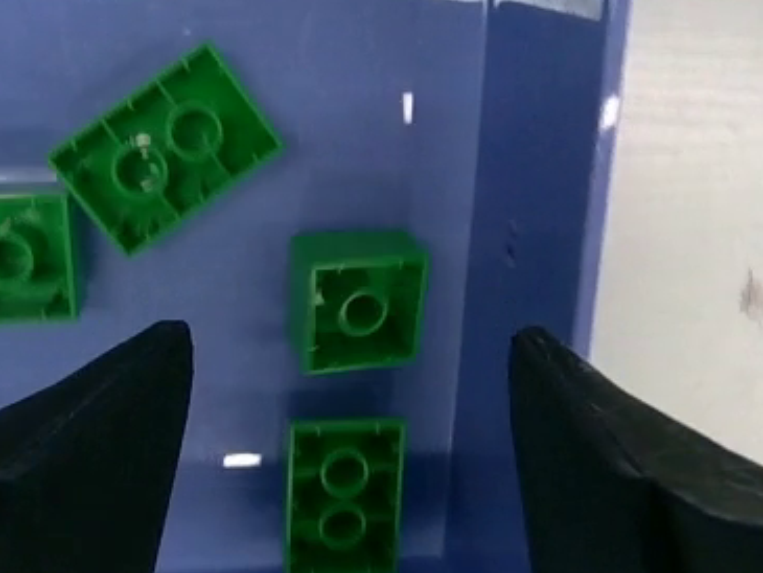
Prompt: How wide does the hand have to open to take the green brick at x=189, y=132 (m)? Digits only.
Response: 0.030

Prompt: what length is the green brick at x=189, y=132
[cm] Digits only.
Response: 4.6

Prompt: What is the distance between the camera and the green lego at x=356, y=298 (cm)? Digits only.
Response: 20.9

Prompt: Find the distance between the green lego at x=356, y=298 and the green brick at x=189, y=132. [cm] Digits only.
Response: 5.8

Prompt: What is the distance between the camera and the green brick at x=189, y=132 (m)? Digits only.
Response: 0.195

